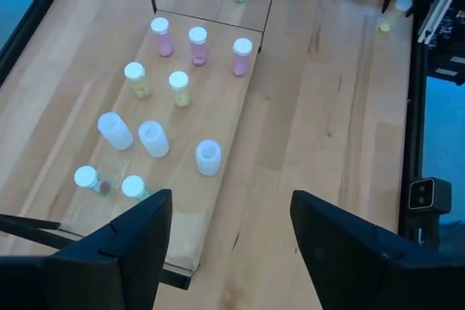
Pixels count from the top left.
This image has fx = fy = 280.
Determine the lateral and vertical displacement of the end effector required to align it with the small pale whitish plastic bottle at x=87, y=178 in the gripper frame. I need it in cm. left by 15.6 centimetres, down by 8.4 centimetres
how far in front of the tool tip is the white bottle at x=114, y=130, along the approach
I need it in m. 0.260 metres
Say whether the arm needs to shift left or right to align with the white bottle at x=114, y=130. left
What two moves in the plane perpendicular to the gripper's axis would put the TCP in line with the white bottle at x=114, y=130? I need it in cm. left by 13.2 centimetres, down by 3.6 centimetres
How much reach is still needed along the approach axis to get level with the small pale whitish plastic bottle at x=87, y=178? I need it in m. 0.214 metres
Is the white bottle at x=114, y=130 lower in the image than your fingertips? no
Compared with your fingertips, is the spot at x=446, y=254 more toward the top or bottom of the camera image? bottom
